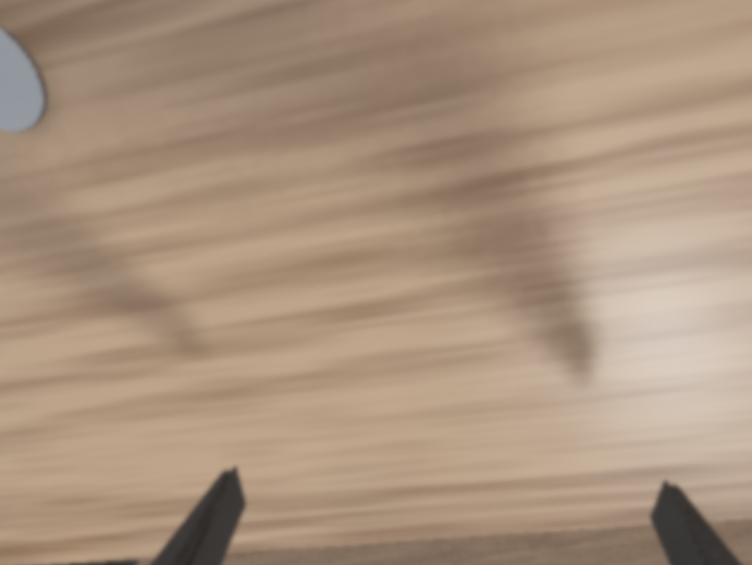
my fingertips and the surface at (253, 263), less than 10 centimeters apart? Answer yes or no.
yes
my fingertips and the surface at (575, 503), less than 10 centimeters apart? Answer yes or no.
yes
my fingertips and the surface at (332, 193), less than 4 centimeters apart? Answer yes or no.
no
